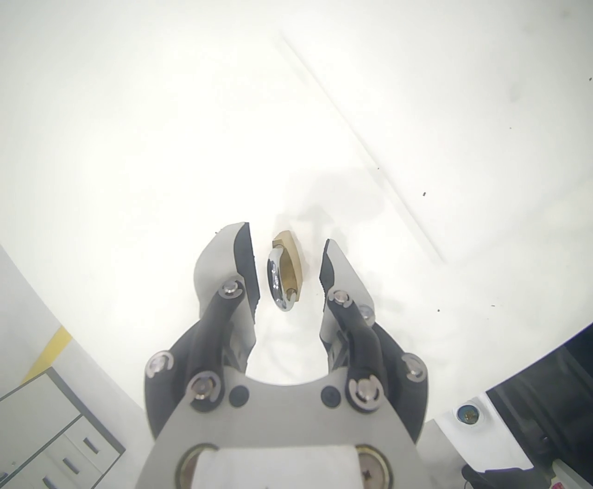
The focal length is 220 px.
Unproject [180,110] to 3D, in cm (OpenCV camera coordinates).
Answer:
(-8.2, -10.2, 16.4)

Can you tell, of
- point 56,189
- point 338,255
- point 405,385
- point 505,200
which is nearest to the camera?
point 405,385

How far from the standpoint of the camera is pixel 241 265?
0.10 meters

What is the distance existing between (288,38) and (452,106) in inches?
4.60

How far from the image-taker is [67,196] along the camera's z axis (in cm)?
19.9

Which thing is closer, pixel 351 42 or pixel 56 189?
pixel 351 42

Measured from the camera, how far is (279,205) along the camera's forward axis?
16.9cm

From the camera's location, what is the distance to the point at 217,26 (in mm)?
147

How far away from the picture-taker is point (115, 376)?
0.24m

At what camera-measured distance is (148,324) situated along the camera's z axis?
0.712 feet

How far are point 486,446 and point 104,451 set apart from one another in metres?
2.04

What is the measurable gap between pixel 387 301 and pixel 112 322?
0.887 feet

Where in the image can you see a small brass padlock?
(288, 270)

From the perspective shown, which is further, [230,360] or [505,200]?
[505,200]

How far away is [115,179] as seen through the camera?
0.19m

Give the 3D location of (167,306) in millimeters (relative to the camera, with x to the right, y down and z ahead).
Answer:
(-115, 59, 208)

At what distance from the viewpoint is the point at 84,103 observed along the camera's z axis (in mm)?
176

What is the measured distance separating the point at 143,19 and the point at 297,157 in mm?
162
